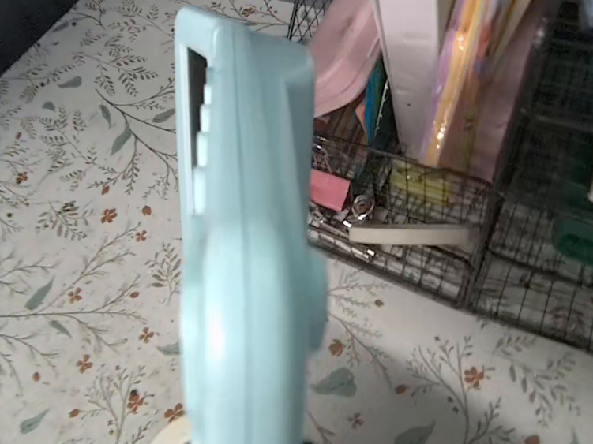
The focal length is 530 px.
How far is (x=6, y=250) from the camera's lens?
1.684ft

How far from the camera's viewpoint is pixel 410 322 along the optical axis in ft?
1.381

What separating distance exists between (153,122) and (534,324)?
0.406m

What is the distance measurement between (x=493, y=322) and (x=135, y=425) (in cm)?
27.7

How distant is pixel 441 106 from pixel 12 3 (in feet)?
1.990

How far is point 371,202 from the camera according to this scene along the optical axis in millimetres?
449

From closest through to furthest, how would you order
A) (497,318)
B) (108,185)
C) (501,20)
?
(501,20) → (497,318) → (108,185)

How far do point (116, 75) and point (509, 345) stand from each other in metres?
0.498

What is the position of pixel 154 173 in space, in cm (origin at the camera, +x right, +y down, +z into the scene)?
(-14.9, -4.9, 53.5)

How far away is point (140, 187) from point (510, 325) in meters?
0.352

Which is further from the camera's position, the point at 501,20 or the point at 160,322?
the point at 160,322

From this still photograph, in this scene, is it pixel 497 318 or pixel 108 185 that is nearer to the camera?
pixel 497 318

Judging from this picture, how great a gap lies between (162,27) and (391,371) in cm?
48.2

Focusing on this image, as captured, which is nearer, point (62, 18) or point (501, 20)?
point (501, 20)

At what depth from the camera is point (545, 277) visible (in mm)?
421

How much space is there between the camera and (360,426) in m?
0.390

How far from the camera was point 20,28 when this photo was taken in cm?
68.3

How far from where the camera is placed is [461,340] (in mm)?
409

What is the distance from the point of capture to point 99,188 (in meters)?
0.534

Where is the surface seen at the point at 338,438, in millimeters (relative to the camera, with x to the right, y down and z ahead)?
(27, 138, 388)

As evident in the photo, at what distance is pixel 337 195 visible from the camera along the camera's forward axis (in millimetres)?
439

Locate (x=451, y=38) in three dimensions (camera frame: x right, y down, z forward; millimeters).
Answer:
(90, -102, 313)

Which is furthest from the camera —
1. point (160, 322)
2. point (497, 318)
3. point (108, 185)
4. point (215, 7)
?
point (215, 7)
